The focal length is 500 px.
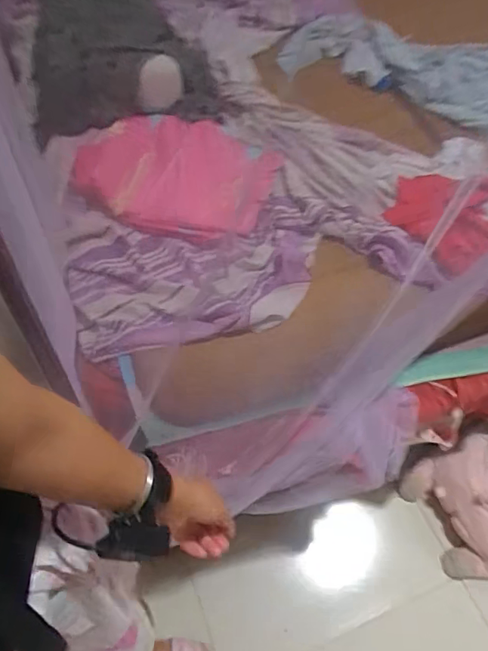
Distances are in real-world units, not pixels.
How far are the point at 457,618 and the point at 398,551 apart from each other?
0.596ft

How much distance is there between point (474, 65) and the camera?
1.37 meters

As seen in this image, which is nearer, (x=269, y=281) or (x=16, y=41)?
(x=269, y=281)

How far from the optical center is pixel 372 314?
0.91m

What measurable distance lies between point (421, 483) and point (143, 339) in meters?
0.80

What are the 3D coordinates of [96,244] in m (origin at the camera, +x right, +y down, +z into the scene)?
(-0.312, -0.171, 1.048)

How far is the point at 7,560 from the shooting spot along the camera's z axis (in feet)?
1.42

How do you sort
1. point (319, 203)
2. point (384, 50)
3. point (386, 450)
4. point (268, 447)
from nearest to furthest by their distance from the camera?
point (268, 447)
point (386, 450)
point (319, 203)
point (384, 50)

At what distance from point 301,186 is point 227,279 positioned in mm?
324

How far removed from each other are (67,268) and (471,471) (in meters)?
1.01

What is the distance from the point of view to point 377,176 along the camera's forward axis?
3.872 feet

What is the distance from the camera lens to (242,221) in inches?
41.87

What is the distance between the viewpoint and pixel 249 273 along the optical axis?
100.5 centimetres

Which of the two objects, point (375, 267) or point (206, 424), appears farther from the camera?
point (375, 267)

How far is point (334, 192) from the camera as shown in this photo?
113.6 centimetres

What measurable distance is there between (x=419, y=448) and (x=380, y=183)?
2.135 ft

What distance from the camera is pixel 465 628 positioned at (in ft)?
3.73

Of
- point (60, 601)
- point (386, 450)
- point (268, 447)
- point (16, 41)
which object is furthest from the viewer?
point (16, 41)

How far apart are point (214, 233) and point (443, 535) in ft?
2.94

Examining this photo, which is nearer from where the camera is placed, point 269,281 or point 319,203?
point 269,281

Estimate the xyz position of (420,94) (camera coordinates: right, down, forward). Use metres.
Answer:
(0.486, -0.637, 1.367)

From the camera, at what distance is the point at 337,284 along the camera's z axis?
3.195ft

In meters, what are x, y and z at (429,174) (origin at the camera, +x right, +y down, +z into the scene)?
(0.428, -0.349, 1.145)
